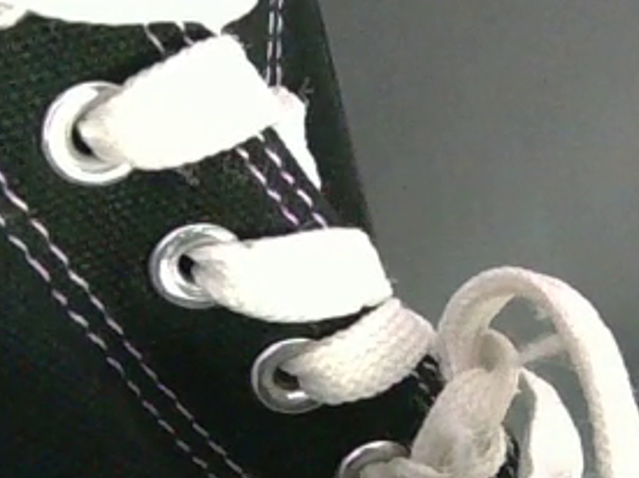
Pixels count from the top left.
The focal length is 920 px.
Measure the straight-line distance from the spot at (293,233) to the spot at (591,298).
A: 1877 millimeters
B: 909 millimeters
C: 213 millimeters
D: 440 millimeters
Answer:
C: 213 millimeters
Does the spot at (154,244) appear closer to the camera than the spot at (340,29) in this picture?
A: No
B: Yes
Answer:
B: Yes
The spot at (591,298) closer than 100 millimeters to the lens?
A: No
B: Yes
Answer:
A: No
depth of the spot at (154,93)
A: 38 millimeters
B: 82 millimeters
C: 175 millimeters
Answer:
B: 82 millimeters
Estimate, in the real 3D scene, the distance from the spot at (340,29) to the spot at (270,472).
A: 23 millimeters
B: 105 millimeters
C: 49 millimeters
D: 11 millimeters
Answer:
B: 105 millimeters
